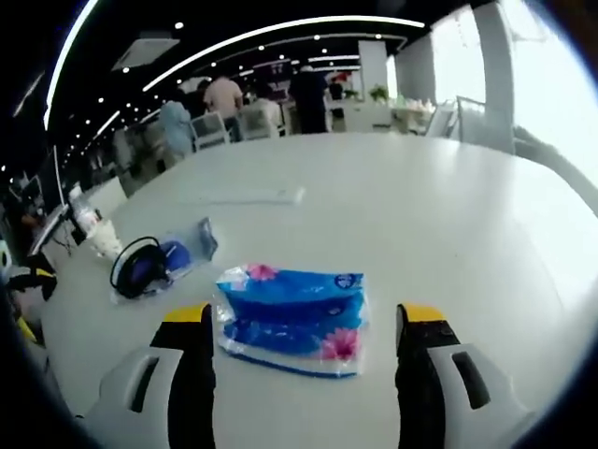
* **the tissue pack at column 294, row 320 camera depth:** 16 cm.
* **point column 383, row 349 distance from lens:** 13 cm.
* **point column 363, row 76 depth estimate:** 403 cm.
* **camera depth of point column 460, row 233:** 23 cm.
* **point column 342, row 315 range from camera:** 15 cm.
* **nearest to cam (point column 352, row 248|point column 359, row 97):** Point column 352, row 248.
